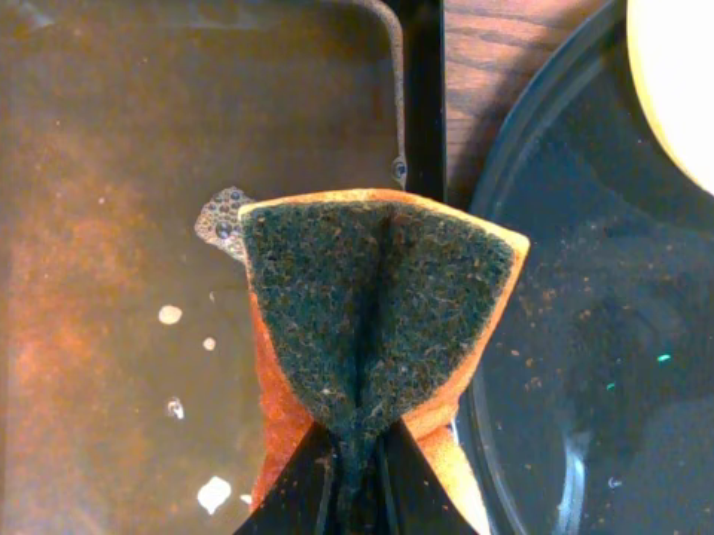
For this photo, is the spot at <293, 244> or the spot at <647, 91> closer to the camera?
[A] the spot at <647, 91> [B] the spot at <293, 244>
B
Check which of the spot at <351, 315> and the spot at <155, 121> is farther from the camera.
[A] the spot at <155, 121> [B] the spot at <351, 315>
A
How far off is the spot at <100, 397> from whoever took this picture?
[A] 729 millimeters [B] 190 millimeters [C] 372 millimeters
B
Camera distance of the spot at <402, 394>?
[A] 252 millimeters [B] 82 millimeters [C] 144 millimeters [D] 443 millimeters
B
depth from camera for the spot at <377, 306>
[A] 155 millimeters [B] 281 millimeters [C] 86 millimeters [D] 48 millimeters
C
